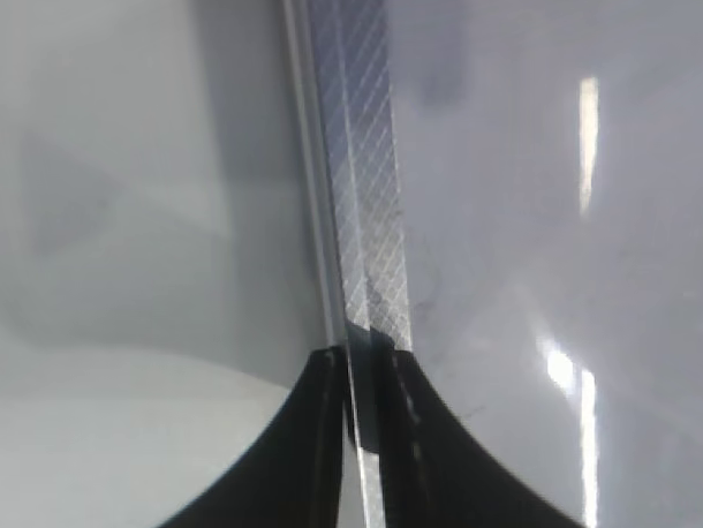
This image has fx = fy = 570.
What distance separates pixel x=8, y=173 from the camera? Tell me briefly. 106 millimetres or so.
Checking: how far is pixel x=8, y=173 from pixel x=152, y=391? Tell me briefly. Around 54 millimetres, point to point.
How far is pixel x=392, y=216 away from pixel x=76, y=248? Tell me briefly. roughly 65 millimetres
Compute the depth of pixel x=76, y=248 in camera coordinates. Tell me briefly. About 115 millimetres.
